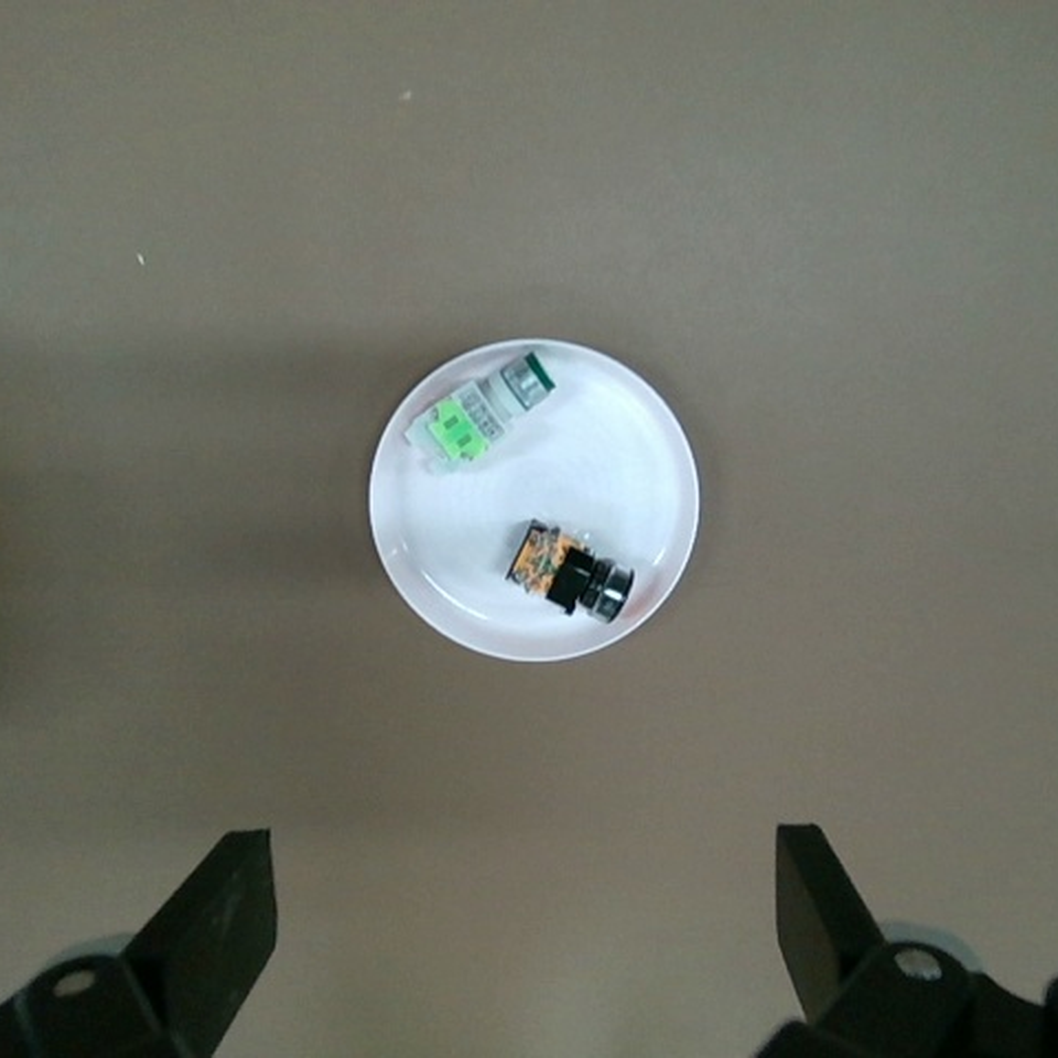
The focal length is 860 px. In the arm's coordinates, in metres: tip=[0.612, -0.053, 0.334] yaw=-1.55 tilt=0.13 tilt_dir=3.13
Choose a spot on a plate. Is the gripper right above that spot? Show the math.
Plate: at (598, 463)
Where the gripper would land: (557, 491)
Gap right in the image ≈ 0.023 m
Gap up in the image ≈ 0.016 m
Image right, in the arm's axes = (cos(yaw), sin(yaw)) = (cos(-1.55), sin(-1.55)) = (0.021, -1.000)
Image up, in the arm's axes = (-sin(yaw), cos(yaw)) = (1.000, 0.021)
Move = gap right * image right + gap up * image up = 0.023 * (0.021, -1.000) + 0.016 * (1.000, 0.021) = (0.016, -0.023) m
Target = tip + move = (0.612, -0.053) + (0.016, -0.023) = (0.628, -0.076) m
Length of the move = sqrt(0.016^2 + (-0.023)^2) = 0.028 m
Lined up (within 0.02 m)? 0.028 >= 0.02, so no
